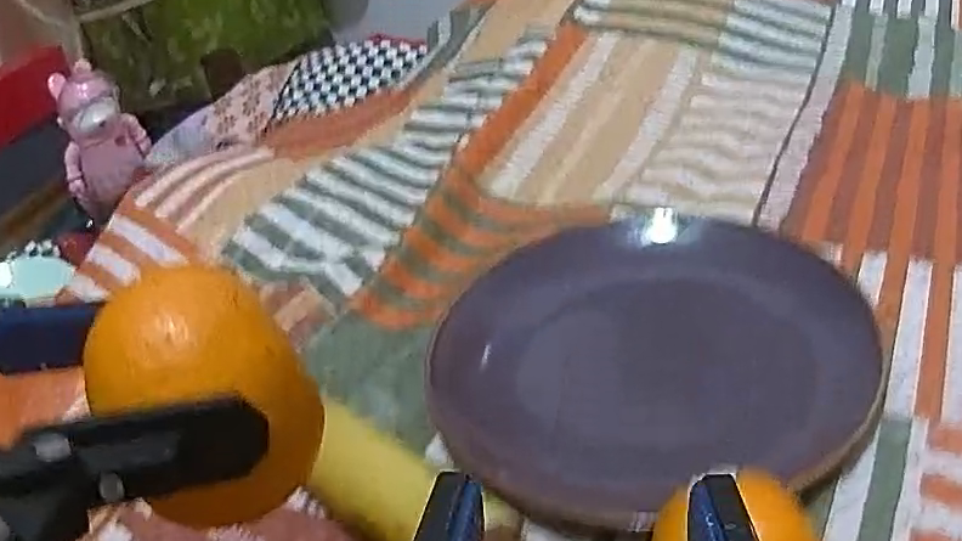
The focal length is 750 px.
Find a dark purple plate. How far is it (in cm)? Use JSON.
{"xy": [631, 358], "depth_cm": 32.4}
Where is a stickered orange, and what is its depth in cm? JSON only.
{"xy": [177, 336], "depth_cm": 14.7}
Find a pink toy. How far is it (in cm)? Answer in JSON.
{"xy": [103, 137], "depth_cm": 86.5}
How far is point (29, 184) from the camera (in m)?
0.858
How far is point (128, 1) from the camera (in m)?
1.270
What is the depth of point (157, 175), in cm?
45.9
